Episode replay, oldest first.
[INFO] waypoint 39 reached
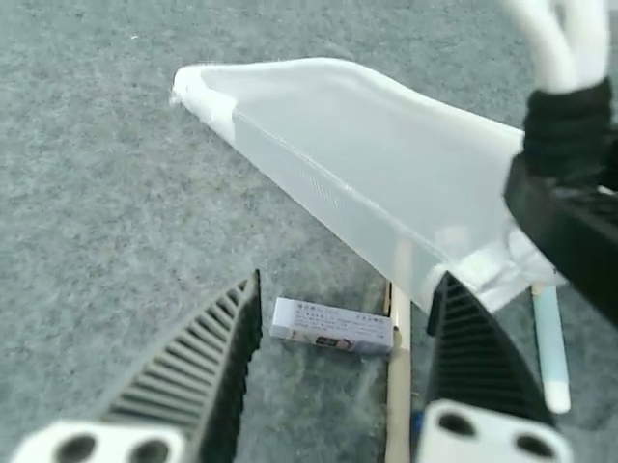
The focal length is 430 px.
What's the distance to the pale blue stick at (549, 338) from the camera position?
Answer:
8.7 inches
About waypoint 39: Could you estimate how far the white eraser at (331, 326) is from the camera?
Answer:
8.0 inches
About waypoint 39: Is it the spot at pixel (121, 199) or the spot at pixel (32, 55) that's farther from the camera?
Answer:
the spot at pixel (32, 55)
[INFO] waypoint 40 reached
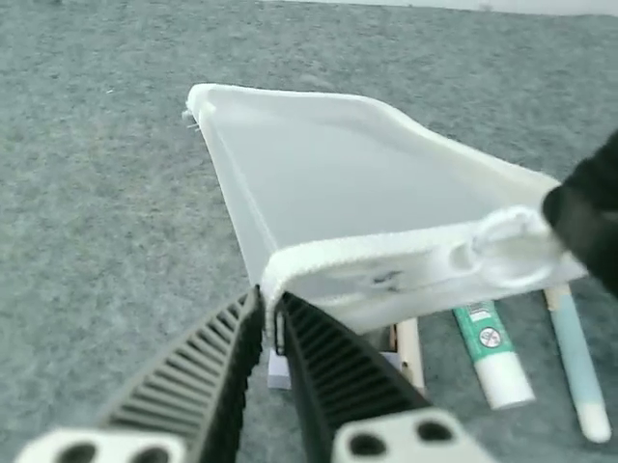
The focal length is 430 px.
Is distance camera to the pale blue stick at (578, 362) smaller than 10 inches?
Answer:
yes
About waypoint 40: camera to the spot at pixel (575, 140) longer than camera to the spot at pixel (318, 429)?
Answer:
yes
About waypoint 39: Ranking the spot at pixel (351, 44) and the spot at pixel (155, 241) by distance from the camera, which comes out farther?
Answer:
the spot at pixel (351, 44)
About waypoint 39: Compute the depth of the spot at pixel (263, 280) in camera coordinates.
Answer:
8.7 inches
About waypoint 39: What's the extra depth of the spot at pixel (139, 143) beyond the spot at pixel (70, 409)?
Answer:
2.8 inches
